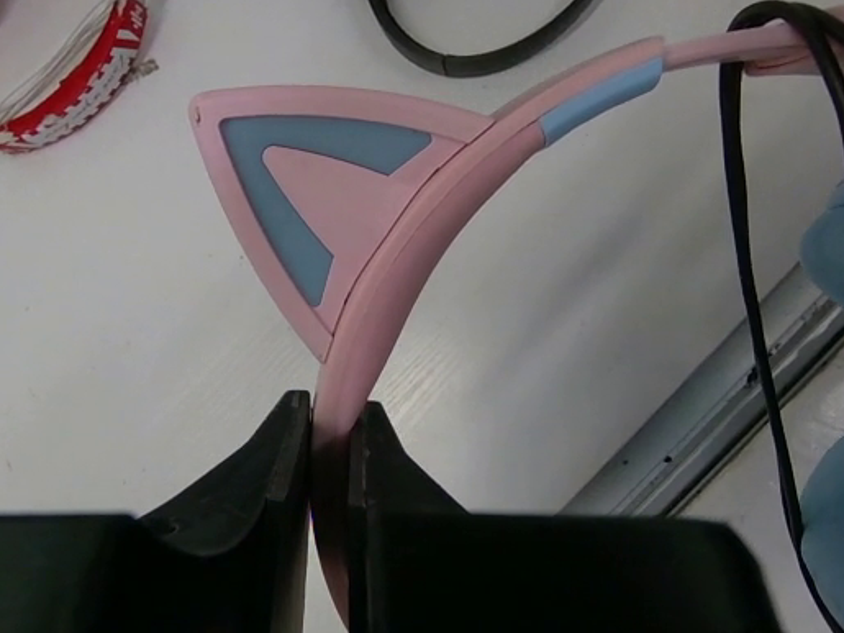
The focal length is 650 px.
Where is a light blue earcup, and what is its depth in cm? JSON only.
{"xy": [836, 258], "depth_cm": 13.4}
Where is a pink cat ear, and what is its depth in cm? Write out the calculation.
Location: (315, 168)
Edges: (202, 94), (390, 228)
Span in the image = sqrt((390 - 202)^2 + (228 - 94)^2) = 231 px
Actual span: about 4.0 cm
Distance from the camera = focal length * actual span / span in the image = 650 * 4.0 / 231 = 11.3 cm
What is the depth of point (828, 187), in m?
0.34
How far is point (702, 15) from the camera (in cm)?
35.6
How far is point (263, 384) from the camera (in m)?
0.40
